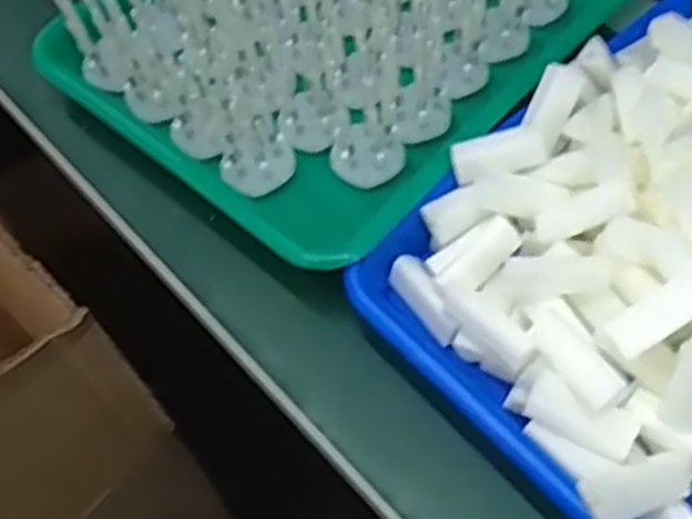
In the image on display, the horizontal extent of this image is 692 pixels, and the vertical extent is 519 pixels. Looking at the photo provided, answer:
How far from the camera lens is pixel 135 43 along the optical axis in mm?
477

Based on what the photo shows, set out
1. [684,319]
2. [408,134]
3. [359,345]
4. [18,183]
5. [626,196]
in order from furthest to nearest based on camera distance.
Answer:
[18,183] > [408,134] > [359,345] > [626,196] > [684,319]

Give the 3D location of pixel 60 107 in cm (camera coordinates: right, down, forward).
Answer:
(-16.2, -8.8, 48.9)

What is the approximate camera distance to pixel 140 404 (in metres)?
0.581

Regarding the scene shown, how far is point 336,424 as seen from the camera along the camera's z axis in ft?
1.258

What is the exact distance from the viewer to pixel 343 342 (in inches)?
16.38

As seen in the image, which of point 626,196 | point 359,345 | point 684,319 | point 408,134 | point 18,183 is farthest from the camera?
point 18,183

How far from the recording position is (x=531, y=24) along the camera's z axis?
1.594 feet

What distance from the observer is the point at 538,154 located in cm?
40.4

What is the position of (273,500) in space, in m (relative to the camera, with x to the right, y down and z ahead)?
(-0.076, 0.260, 0.928)

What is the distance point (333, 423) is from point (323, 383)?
22 millimetres

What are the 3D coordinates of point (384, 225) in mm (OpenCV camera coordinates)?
(19, -17, 403)

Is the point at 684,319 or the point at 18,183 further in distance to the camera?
the point at 18,183

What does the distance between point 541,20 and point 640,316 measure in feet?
0.729

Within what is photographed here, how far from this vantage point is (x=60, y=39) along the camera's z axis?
0.488 m

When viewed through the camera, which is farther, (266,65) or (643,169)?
(266,65)

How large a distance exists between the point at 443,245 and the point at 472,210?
2.3 cm

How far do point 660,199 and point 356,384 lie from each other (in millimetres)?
165

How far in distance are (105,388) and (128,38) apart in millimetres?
222

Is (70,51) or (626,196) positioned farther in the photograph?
(70,51)

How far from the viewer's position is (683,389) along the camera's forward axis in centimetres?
33.2

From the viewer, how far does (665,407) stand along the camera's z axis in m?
0.334

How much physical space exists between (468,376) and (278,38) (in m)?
0.219
